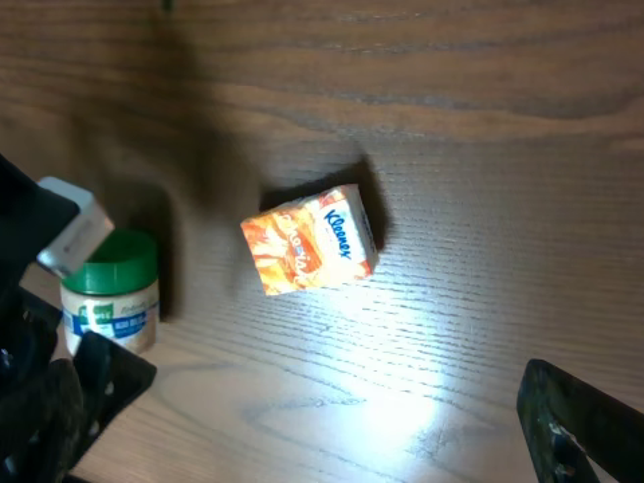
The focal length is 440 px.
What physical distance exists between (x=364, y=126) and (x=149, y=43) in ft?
0.504

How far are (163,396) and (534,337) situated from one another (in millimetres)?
302

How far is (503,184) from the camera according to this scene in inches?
9.41

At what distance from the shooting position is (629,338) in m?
0.243

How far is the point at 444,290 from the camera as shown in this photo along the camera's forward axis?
26.7 cm

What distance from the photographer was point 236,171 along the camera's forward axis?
0.287 m

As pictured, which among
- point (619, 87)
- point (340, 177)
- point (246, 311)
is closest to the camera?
point (619, 87)

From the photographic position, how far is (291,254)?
259 millimetres

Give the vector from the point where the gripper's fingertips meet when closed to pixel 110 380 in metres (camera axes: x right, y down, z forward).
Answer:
(-0.100, 0.036, 0.117)

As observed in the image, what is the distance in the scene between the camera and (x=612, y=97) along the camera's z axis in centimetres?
21.3

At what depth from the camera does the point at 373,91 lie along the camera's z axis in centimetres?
24.5

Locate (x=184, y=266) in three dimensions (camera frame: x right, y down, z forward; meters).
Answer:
(-0.105, 0.019, 0.326)

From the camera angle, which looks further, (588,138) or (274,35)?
(274,35)

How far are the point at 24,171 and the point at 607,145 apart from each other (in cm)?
40.9

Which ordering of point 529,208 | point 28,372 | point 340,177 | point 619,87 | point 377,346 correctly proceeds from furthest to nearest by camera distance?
point 377,346 → point 340,177 → point 529,208 → point 619,87 → point 28,372

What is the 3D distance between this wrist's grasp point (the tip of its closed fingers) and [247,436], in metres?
0.301

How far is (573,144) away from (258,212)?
18.3 centimetres

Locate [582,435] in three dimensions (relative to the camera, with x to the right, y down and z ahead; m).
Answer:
(0.044, 0.033, 0.076)

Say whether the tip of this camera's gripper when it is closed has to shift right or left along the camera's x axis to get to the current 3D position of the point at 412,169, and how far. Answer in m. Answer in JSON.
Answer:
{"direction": "right", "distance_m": 0.057}

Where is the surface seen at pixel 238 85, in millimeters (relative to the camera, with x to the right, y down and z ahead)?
(-53, -97, 267)

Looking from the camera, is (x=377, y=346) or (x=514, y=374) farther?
(x=377, y=346)

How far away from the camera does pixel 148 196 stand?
0.316 meters

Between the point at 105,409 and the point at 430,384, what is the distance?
0.198 meters

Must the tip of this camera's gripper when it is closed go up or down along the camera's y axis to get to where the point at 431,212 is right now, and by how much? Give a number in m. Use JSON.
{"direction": "up", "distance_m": 0.051}

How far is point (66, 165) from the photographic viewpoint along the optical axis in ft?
1.089

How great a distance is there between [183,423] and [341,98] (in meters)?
0.309

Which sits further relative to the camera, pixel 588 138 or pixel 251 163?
pixel 251 163
